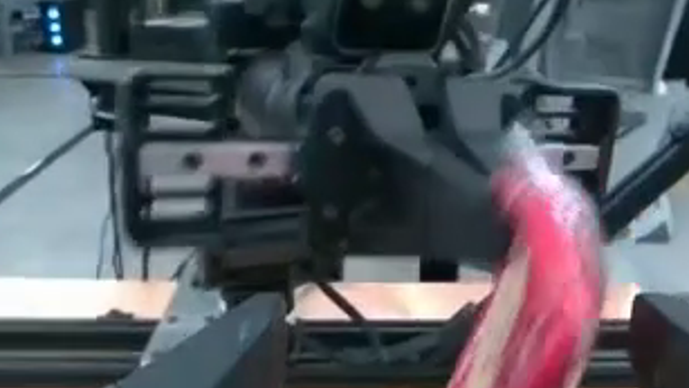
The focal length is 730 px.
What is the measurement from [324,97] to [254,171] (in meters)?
0.033

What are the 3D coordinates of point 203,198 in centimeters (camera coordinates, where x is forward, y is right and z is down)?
(23.1, -4.4, 0.1)

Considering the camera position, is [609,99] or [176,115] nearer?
[176,115]

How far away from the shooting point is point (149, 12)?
100.1 cm

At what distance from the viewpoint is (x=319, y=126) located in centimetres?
22.6

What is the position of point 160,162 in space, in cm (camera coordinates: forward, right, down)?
(22.1, -5.5, -0.9)

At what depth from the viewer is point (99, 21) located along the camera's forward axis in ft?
3.357

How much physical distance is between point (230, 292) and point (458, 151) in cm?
36.9

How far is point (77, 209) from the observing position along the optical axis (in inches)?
123.58

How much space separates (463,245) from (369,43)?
0.314 ft

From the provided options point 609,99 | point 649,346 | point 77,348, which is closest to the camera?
point 649,346

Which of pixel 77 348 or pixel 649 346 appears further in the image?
pixel 77 348

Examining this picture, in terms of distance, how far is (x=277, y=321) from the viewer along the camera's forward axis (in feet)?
0.321

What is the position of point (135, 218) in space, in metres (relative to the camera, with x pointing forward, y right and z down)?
(0.223, -0.062, 0.007)

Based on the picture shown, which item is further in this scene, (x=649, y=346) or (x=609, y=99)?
(x=609, y=99)

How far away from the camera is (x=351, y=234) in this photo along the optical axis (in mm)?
233

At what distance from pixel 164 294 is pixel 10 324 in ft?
0.421

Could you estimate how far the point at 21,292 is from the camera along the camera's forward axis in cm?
67.5

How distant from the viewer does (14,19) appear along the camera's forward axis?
216.86 inches

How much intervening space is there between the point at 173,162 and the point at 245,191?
0.027 meters

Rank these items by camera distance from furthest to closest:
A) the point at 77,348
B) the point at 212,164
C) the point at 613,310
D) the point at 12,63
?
the point at 12,63 → the point at 613,310 → the point at 77,348 → the point at 212,164

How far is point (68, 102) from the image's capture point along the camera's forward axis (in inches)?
194.12

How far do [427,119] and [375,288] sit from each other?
451mm
